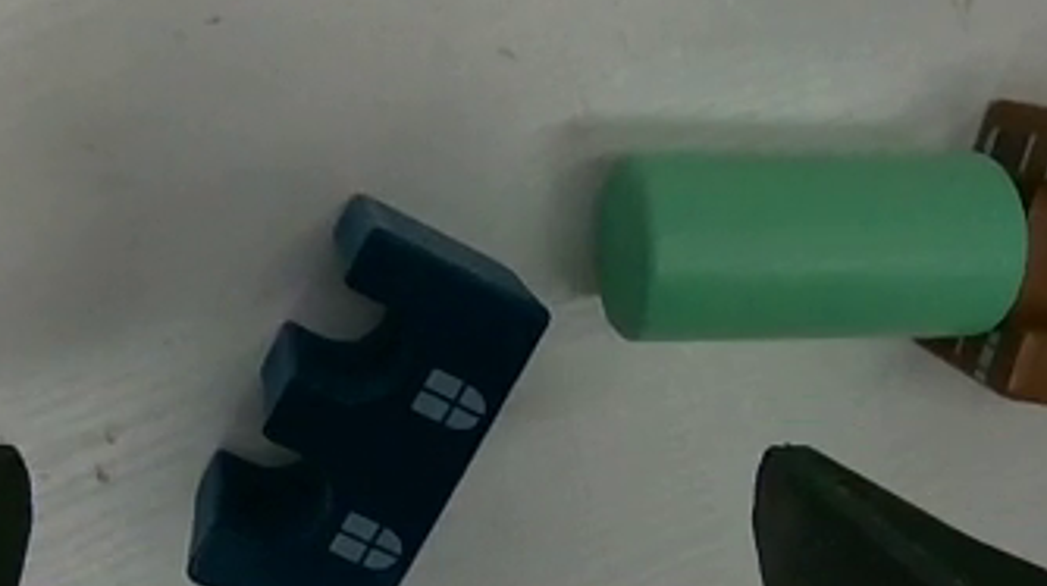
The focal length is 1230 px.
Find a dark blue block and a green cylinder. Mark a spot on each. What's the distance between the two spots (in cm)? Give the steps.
Dark blue block: pixel (311, 540), depth: about 17.8 cm
Green cylinder: pixel (722, 249), depth: about 17.8 cm
Difference across the image: about 7.3 cm
Depth difference = 17.8 - 17.8 = 0.0 cm
Total distance = sqrt(difference across the image^2 + depth difference^2) = sqrt(7.3^2 + 0.0^2) = 7.3 cm
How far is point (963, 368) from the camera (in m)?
0.200
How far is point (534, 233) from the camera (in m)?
0.201
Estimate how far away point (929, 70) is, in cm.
20.4
